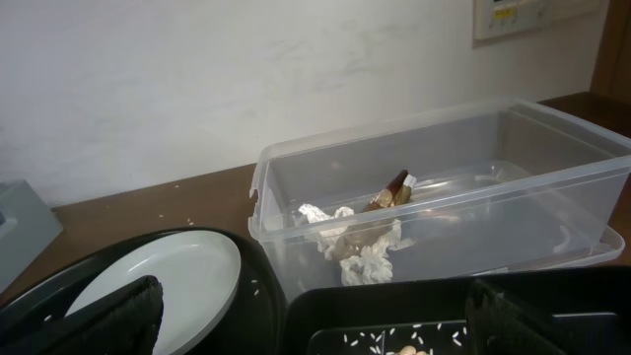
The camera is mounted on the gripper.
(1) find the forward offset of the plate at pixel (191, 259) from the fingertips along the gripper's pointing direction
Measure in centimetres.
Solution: 24.0
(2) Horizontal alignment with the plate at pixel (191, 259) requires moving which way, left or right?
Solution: left
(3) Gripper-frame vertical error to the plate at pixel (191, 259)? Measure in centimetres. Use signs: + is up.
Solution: -18.4
